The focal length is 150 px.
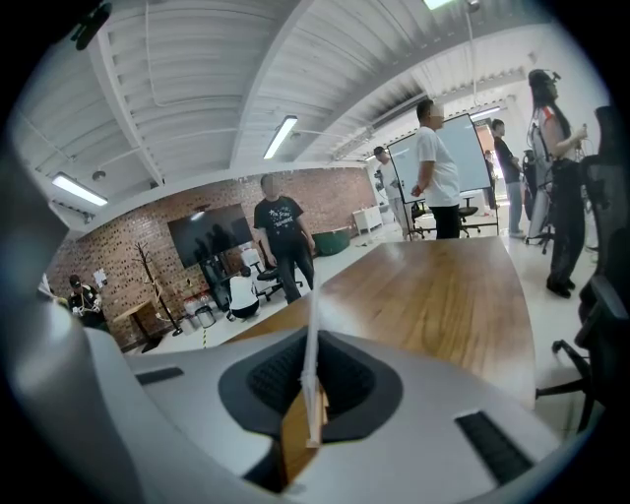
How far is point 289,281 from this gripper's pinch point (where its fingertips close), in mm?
1470

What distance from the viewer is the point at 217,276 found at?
7.626 feet

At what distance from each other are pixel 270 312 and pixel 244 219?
163.1 centimetres

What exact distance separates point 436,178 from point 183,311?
163.50 inches

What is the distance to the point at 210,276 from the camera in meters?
2.26

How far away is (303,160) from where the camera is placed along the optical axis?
3.84 meters

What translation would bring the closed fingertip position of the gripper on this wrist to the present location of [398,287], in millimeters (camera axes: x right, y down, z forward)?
(241, 54, 271)

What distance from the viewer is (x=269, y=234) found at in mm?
1455

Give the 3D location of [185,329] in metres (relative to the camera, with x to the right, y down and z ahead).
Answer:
(-2.088, 1.292, 1.789)

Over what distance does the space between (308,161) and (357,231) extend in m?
2.68

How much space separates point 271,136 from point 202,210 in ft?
6.48

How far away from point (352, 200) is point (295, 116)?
3.45 m

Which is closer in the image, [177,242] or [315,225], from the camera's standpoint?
[177,242]

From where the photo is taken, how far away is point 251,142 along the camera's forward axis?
248.3 cm

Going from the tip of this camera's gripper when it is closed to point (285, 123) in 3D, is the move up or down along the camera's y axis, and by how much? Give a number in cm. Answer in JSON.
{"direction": "up", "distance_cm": 189.9}

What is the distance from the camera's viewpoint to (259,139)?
248.7cm

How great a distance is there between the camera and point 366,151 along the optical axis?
14.853ft

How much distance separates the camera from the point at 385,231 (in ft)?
13.13

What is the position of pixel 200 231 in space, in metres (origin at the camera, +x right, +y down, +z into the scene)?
(-1.767, -0.277, 1.969)

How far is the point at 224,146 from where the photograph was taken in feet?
7.32

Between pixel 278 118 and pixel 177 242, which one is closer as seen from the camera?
pixel 177 242

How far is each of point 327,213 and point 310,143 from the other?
1.89 meters

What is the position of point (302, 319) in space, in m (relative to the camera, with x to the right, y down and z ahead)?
(-0.033, 0.194, 0.389)

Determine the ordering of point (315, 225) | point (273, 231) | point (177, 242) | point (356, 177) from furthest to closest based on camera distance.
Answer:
1. point (356, 177)
2. point (315, 225)
3. point (177, 242)
4. point (273, 231)

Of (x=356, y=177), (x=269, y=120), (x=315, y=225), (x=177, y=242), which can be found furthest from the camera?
(x=356, y=177)

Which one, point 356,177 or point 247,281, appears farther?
point 356,177

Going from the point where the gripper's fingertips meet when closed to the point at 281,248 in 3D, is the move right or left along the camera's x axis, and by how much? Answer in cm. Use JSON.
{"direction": "left", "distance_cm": 33.1}
